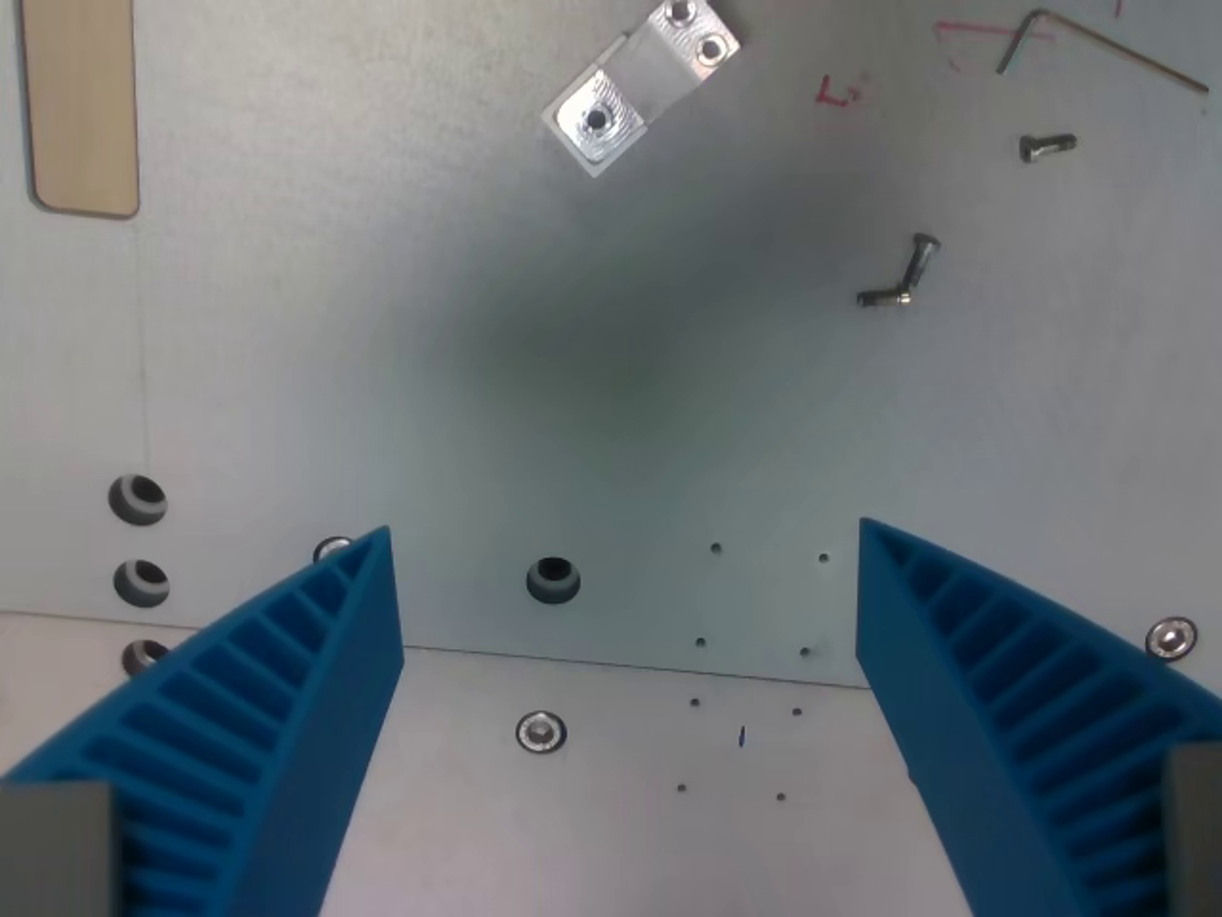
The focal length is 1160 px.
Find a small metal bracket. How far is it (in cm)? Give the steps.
Pixel: (655, 65)
Endpoints: (611, 47), (665, 108)
Size in the image = sqrt((665 - 611)**2 + (108 - 47)**2) = 81 px
Actual size ~ 2.1 cm
Distance = focal length * actual size / size in the image = 1160 * 2.1 / 81 = 30.1 cm
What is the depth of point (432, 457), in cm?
36.9
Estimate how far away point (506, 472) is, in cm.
37.1
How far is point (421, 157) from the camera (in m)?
0.33
